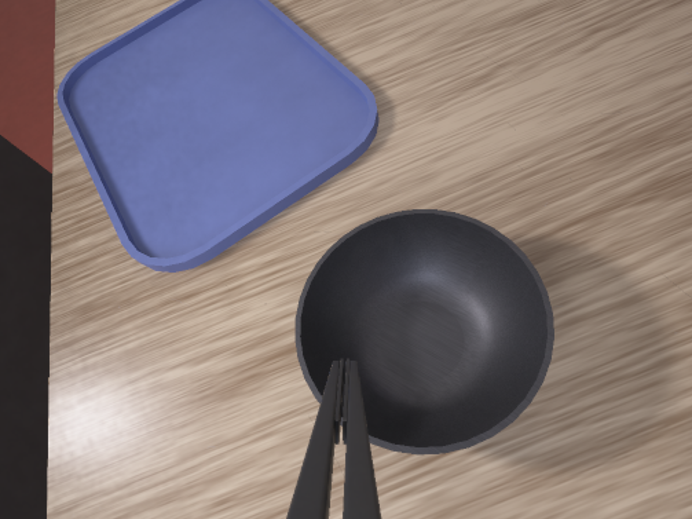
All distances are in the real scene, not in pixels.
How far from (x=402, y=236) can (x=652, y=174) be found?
0.573 ft

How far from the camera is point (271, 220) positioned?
0.316m

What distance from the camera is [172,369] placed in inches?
10.89

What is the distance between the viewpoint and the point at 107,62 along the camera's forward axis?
1.500 feet

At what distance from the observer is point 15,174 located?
2.884ft

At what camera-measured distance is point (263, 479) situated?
232 mm

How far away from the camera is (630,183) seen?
0.268 metres

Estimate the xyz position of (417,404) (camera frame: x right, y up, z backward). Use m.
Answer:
(0.040, -0.081, -0.226)

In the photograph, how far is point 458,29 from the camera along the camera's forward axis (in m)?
0.370

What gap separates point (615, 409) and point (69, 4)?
71.4 cm

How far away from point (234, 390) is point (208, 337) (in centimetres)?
4.3

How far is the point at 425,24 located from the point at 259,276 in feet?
0.912

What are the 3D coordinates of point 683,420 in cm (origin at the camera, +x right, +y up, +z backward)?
(17.2, -8.3, -20.2)

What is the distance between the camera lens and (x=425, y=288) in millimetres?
259
